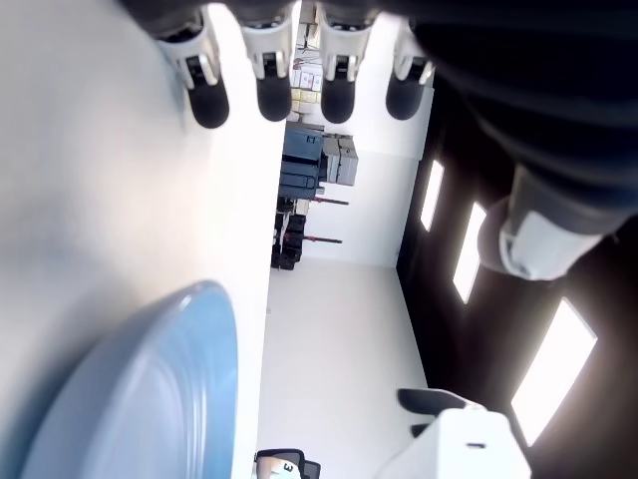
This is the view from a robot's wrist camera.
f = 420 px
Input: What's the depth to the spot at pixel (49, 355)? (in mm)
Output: 61mm.
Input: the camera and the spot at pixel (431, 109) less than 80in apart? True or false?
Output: False.
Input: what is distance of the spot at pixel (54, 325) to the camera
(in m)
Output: 0.063m.
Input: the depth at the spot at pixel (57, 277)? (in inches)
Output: 2.5in.
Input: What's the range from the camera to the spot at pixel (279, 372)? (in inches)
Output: 125.3in.
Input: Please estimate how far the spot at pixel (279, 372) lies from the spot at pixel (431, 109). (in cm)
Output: 285.8cm.
